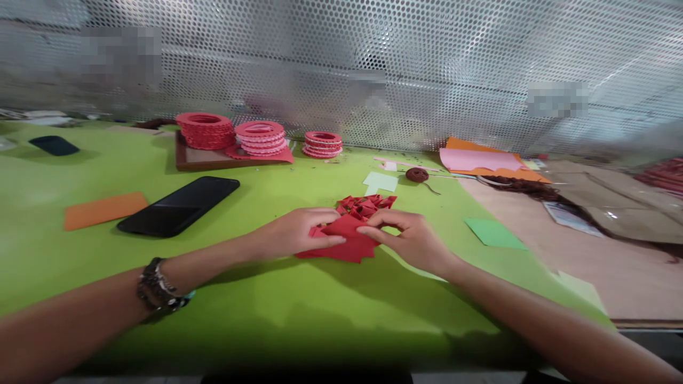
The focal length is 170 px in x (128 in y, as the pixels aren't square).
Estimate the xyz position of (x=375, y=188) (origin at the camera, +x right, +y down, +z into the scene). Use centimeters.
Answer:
(9.3, -0.8, 40.0)

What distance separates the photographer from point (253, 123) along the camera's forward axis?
1.487ft

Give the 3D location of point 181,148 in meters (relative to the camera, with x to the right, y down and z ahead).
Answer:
(-0.375, -0.139, 0.410)

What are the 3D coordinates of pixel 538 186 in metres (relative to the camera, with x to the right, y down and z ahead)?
(0.598, -0.020, 0.499)

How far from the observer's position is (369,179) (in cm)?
43.0

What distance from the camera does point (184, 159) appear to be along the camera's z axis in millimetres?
391

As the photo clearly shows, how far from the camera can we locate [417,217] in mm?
186

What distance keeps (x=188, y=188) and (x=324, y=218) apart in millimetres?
286

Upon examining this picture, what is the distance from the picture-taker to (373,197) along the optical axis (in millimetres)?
338

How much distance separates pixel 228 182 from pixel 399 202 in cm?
35.6

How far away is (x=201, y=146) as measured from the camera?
0.43 meters

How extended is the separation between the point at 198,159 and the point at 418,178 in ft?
1.74

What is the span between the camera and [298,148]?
56.7 centimetres

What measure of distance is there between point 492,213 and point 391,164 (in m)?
0.29

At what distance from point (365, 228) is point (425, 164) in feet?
1.67

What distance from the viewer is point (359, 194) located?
371mm

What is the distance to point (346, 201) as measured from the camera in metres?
0.33

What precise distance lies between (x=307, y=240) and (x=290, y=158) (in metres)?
0.35
